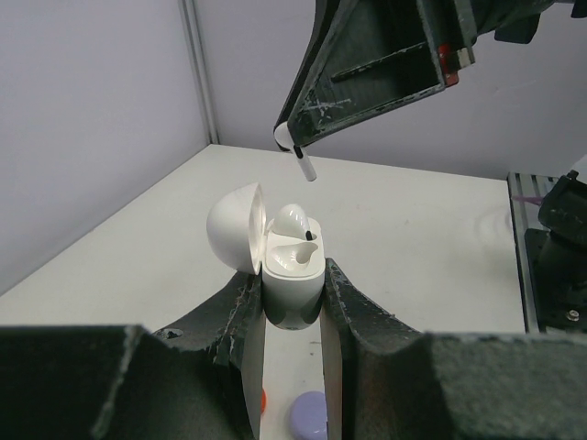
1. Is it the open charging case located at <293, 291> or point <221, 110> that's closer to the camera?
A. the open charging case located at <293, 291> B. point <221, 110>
A.
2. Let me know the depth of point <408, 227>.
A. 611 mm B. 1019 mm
A.
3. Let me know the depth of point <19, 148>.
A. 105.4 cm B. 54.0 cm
B.
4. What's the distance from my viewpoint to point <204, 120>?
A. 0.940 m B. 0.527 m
A.
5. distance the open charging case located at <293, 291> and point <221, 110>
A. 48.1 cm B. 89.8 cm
B.
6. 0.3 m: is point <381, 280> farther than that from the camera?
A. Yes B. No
A.
